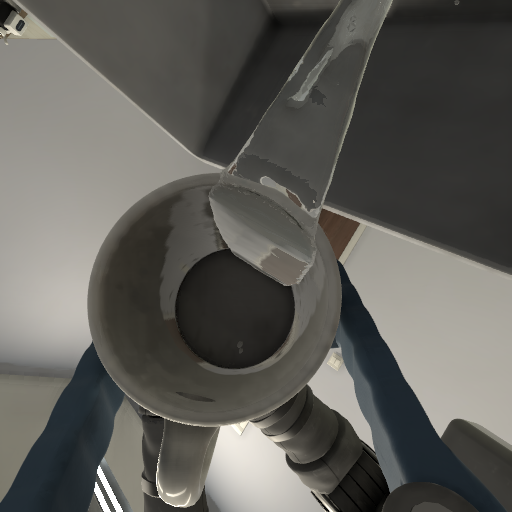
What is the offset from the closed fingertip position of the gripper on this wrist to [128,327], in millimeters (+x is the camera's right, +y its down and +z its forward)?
(-35, 6, -50)

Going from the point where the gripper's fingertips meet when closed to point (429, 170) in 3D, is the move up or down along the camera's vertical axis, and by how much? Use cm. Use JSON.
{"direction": "up", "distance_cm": 8.0}

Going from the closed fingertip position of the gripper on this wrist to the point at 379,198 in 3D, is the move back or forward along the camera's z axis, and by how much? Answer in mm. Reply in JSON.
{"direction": "forward", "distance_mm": 77}

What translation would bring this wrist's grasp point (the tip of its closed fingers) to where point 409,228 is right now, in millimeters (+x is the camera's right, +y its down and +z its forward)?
(117, -39, 58)

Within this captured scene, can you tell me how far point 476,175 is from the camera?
222 millimetres

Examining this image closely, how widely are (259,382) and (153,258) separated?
0.219 ft

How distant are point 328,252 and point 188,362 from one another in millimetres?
95

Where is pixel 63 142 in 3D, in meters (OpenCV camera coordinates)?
(-1.203, -0.709, 2.143)

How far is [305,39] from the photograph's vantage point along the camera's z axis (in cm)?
35.6

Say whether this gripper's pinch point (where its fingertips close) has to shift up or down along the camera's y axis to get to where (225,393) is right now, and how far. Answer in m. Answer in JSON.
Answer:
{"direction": "down", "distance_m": 0.030}

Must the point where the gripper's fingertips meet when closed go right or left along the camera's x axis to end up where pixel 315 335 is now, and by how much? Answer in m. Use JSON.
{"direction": "right", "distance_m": 0.032}

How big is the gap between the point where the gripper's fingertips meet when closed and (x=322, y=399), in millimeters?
2239

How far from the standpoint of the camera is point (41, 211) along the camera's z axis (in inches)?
87.11

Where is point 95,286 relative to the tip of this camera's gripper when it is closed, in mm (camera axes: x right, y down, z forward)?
(-38, -11, -67)

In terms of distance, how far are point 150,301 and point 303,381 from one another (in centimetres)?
8.3

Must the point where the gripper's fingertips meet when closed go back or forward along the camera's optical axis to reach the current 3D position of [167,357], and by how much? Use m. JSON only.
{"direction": "back", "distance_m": 0.028}

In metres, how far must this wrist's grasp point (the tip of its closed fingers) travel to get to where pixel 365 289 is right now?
2.242

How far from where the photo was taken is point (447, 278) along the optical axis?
2.048 metres

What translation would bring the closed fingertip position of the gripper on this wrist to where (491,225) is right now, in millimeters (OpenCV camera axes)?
(155, -39, 33)

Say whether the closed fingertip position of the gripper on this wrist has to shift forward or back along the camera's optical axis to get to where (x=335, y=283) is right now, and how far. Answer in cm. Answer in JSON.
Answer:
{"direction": "back", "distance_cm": 6.9}
